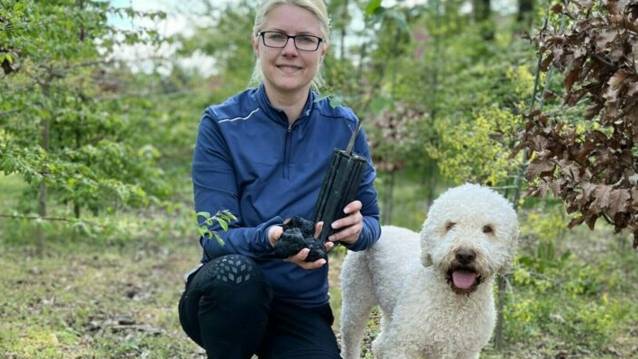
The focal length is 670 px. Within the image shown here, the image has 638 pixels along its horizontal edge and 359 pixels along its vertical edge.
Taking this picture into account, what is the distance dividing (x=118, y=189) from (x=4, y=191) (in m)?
7.02

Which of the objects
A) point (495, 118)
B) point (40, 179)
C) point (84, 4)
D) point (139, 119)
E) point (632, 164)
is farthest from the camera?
point (139, 119)

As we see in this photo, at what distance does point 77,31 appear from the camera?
4.61m

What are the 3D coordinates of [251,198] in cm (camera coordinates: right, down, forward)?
(-30, 8, 296)

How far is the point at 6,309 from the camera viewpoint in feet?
16.0

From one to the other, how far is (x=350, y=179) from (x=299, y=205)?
1.19ft

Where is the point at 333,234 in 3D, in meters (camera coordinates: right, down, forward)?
(0.06, 0.23, 2.77)

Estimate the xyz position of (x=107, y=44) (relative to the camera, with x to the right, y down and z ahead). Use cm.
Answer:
(-163, -104, 519)

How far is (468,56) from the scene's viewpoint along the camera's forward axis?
1070 cm

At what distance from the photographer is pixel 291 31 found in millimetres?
2924

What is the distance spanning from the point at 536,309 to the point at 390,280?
2304mm

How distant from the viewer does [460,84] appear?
740cm

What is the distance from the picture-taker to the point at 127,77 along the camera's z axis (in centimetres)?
846

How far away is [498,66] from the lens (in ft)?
21.0

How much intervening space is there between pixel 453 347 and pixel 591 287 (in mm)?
3823

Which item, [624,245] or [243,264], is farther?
[624,245]

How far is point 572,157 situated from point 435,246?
68cm

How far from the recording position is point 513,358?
4335 mm

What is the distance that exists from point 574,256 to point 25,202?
18.9ft

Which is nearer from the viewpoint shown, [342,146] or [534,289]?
[342,146]

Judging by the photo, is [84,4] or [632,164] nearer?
[632,164]

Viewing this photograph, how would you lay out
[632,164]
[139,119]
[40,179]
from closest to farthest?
[632,164] < [40,179] < [139,119]

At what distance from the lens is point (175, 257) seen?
25.8 ft
